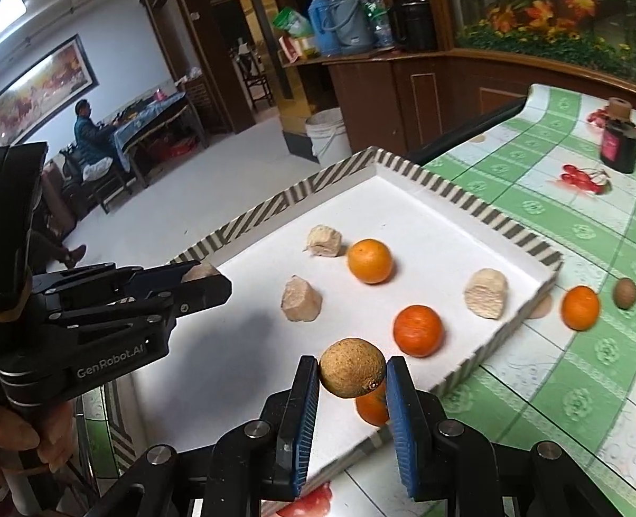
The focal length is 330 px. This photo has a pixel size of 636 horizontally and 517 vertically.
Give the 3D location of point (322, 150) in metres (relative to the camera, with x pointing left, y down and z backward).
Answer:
(-0.019, -0.649, -1.893)

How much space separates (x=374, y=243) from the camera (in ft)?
0.782

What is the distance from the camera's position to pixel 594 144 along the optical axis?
329 millimetres

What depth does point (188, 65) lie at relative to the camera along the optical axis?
147.64 inches

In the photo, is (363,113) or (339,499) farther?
(363,113)

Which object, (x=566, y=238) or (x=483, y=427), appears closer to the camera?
(x=483, y=427)

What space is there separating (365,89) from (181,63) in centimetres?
376.1

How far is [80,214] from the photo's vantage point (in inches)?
134.74

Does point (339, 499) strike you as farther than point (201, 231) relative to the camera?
No

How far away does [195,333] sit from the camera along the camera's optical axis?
26.4 cm

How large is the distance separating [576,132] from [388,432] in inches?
19.87

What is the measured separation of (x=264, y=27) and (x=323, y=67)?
504 mm

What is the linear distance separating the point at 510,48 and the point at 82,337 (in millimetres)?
1392

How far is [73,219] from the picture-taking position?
3.331m

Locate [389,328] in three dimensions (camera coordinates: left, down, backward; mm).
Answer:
(-49, 48, -219)

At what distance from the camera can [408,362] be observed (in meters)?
0.196

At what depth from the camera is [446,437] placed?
0.065m

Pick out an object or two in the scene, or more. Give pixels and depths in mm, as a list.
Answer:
- orange (372,404): 161 mm
- round brown fruit (351,367): 110 mm
